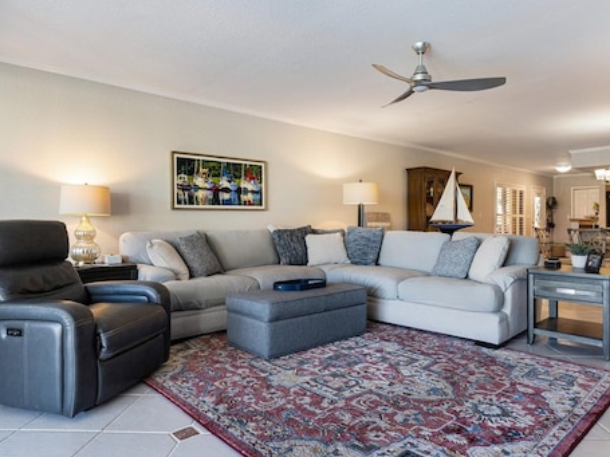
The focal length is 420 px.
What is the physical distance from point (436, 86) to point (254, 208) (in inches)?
109

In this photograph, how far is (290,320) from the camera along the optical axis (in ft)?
9.85

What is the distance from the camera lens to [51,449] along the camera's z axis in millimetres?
1851

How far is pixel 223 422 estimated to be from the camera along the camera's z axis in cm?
203

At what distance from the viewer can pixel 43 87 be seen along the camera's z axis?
149 inches

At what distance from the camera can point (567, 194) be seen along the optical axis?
37.1 ft

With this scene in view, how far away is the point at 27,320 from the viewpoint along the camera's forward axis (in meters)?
2.13

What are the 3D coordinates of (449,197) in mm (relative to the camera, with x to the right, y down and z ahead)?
(1858, -391, 5324)

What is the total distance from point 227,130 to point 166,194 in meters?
1.06

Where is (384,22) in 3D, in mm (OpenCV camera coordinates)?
(533, -1376, 2829)

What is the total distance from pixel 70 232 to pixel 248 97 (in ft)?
7.25

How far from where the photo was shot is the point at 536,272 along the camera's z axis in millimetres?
3134

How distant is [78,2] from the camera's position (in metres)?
2.70

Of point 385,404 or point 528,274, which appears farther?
point 528,274

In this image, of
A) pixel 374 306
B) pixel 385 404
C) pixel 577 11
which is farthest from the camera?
pixel 374 306

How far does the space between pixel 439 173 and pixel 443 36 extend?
4.53 meters

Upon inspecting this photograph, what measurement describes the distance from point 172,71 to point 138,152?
91cm

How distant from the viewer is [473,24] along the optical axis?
2833 mm

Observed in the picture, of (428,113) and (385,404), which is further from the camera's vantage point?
(428,113)

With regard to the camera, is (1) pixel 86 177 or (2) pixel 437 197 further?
(2) pixel 437 197

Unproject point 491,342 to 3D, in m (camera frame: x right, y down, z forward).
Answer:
(1.43, 0.87, 3.14)

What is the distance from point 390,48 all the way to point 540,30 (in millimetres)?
1045

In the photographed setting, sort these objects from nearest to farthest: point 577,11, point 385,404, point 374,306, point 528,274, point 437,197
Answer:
point 385,404 → point 577,11 → point 528,274 → point 374,306 → point 437,197
